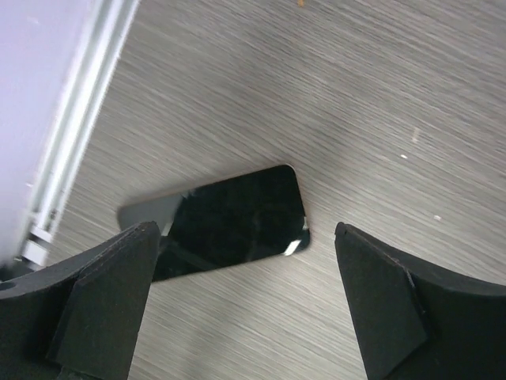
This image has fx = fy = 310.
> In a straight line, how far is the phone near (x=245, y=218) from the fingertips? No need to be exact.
4 in
